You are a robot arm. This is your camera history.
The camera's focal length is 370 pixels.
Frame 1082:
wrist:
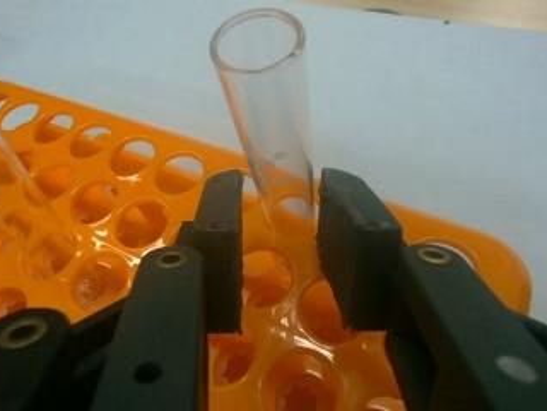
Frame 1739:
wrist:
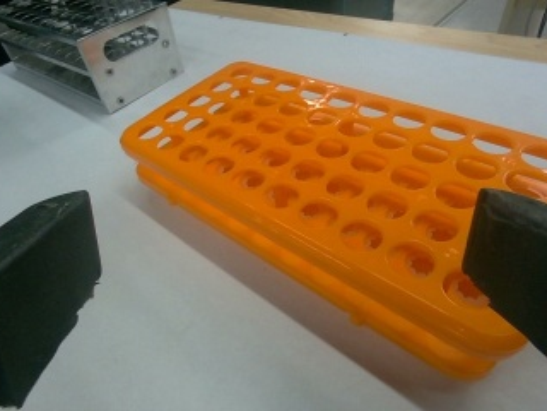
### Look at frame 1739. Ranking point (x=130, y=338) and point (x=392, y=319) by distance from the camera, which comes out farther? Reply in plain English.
Of point (x=130, y=338) and point (x=392, y=319), the more remote from the camera is point (x=130, y=338).

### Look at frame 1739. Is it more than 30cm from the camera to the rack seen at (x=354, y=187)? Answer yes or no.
No

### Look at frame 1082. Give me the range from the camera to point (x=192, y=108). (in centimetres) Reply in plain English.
Seen from the camera, point (x=192, y=108) lies at a depth of 22.4cm.

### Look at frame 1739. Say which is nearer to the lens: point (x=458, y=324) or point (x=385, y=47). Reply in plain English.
From the camera's viewpoint, the closer of point (x=458, y=324) and point (x=385, y=47) is point (x=458, y=324).

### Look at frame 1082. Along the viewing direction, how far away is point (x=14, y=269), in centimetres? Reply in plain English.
Measured from the camera, point (x=14, y=269) is 11.5cm away.

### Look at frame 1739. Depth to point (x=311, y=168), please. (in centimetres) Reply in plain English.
The estimated depth of point (x=311, y=168) from the camera is 20.0cm.

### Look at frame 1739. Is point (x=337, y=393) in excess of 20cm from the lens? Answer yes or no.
No

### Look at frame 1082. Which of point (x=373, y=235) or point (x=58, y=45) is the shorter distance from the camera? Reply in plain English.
Measured from the camera, the closer of point (x=373, y=235) and point (x=58, y=45) is point (x=373, y=235).

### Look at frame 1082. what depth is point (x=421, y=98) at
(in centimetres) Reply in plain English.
From the look of it, point (x=421, y=98) is 21.0cm from the camera.

